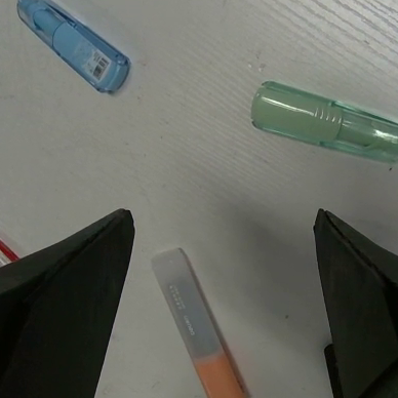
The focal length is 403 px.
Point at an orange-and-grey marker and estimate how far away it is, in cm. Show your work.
Pixel: (201, 344)
Edge pixels: (183, 340), (214, 327)
Size in the image = √((214 - 183)² + (340 - 327)²) = 34 px
True size ≈ 2.2 cm
Distance = focal length · true size / size in the image = 403 · 2.2 / 34 = 26.1 cm
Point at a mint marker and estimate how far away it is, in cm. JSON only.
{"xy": [330, 122], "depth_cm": 21.2}
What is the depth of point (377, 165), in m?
0.221
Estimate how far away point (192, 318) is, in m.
0.266
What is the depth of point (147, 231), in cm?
27.5
